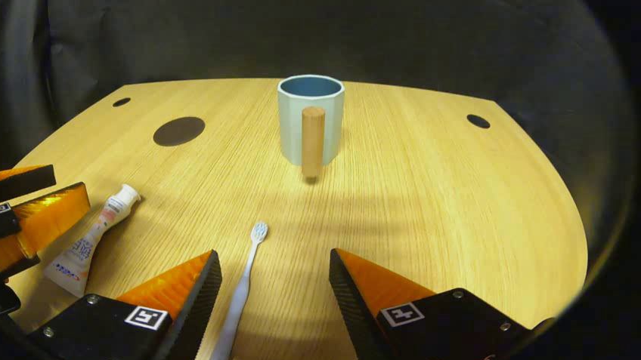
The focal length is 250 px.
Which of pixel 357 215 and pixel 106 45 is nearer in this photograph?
pixel 357 215

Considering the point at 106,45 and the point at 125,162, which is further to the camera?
the point at 106,45

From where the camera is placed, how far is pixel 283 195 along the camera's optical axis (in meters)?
0.28

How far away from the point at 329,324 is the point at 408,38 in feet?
1.85

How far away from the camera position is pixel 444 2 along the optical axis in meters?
0.32

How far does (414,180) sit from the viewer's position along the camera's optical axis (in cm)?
30.6

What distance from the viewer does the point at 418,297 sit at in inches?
3.68

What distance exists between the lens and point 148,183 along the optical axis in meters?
0.26

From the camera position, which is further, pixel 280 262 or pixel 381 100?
pixel 381 100

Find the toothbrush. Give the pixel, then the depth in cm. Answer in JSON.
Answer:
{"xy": [238, 303], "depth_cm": 17.4}

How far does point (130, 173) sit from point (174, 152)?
0.08m

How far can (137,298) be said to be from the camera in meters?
0.07

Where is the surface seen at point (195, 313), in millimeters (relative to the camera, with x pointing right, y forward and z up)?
(-50, 82, -71)

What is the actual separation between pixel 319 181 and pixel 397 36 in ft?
1.33

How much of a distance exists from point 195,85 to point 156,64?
169 mm

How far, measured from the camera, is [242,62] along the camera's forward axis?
497 mm

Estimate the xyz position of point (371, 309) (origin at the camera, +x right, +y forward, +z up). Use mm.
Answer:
(25, 89, -63)

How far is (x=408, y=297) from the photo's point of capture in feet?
0.31
